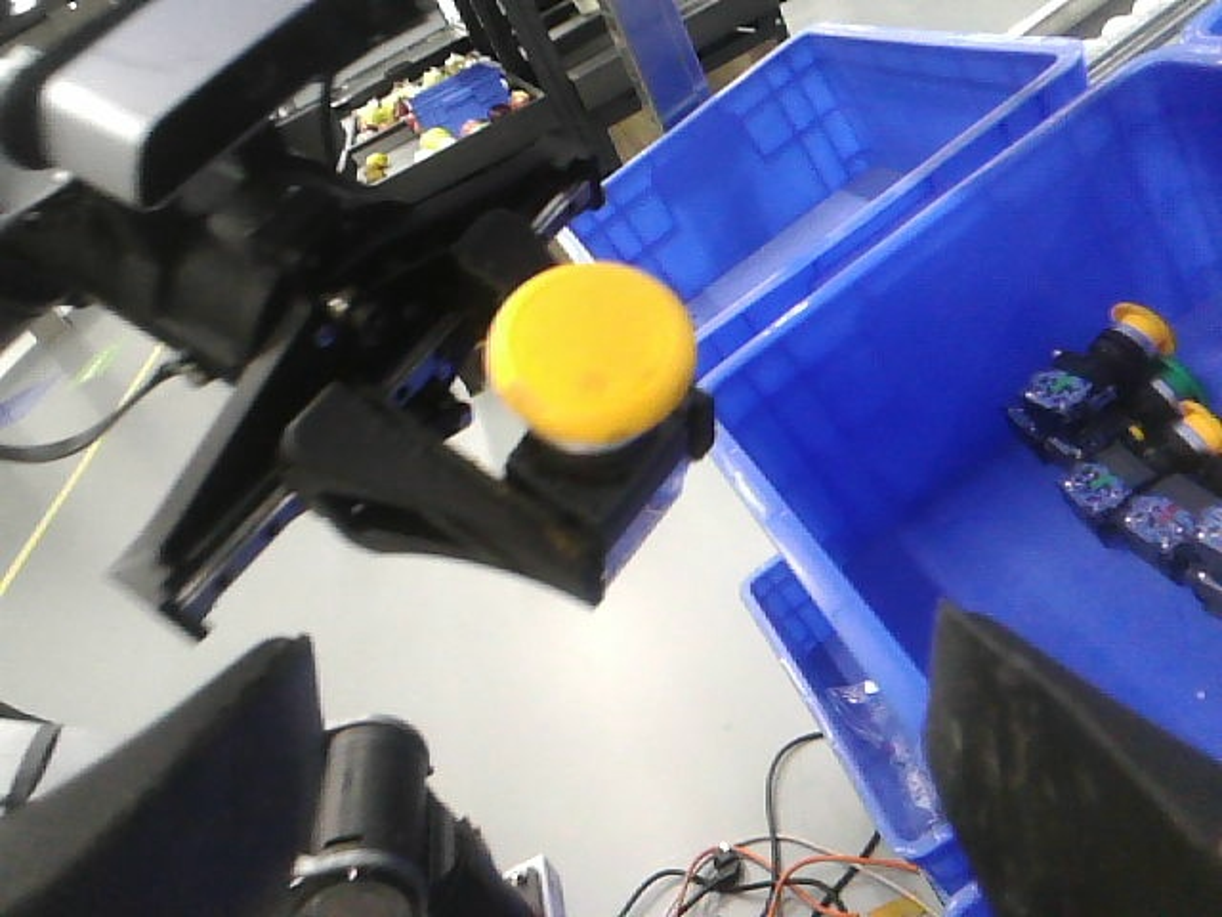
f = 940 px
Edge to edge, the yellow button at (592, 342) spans 3.6 cm.
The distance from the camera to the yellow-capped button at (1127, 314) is 51.6 cm.
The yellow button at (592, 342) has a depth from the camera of 17.1 cm.
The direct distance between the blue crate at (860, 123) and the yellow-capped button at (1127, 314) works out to 47.6 cm.
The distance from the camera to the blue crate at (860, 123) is 92.5 cm.
